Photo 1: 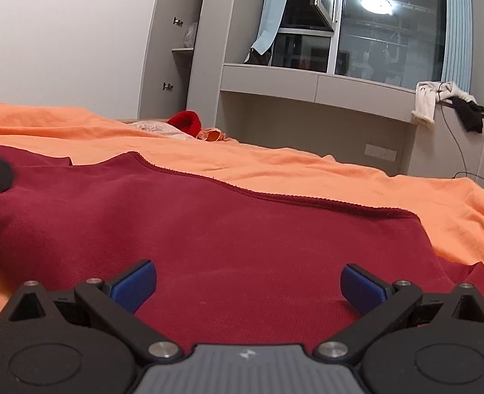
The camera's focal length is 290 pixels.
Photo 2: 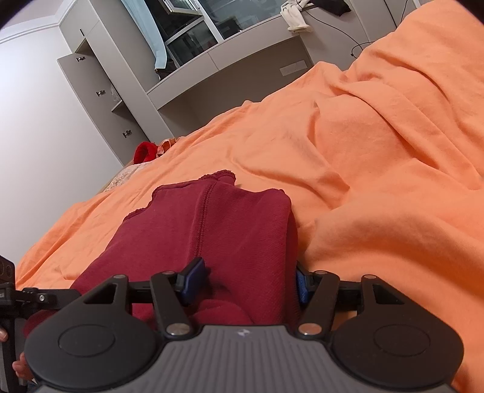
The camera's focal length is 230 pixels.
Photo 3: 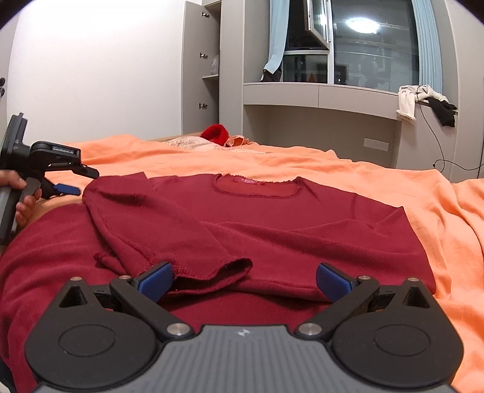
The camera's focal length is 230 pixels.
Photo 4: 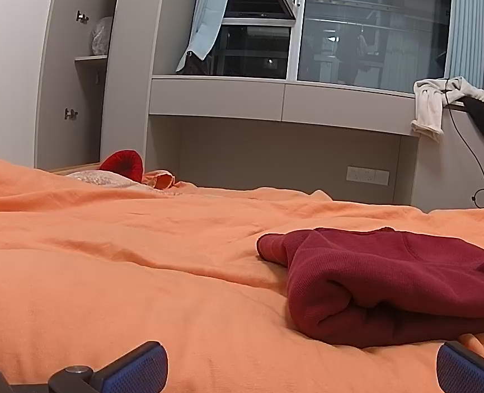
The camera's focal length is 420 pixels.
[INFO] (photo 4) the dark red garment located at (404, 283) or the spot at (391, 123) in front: the dark red garment located at (404, 283)
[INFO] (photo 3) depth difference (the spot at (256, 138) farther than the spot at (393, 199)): 1.8 meters
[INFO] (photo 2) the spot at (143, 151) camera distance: 1.3 meters
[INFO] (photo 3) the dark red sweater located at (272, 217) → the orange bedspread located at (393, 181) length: 0.4 meters
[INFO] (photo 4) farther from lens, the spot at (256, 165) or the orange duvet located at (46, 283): the spot at (256, 165)
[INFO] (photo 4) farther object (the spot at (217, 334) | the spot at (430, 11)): the spot at (430, 11)
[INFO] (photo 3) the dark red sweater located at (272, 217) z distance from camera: 0.3 meters
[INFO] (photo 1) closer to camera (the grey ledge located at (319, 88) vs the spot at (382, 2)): the grey ledge located at (319, 88)
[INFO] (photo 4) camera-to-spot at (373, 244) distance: 0.5 meters
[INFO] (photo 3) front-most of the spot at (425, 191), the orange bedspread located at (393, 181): the spot at (425, 191)
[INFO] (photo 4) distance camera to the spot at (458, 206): 1.9 meters
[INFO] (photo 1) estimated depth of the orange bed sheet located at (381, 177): 0.6 meters
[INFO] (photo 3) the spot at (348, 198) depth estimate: 0.4 meters
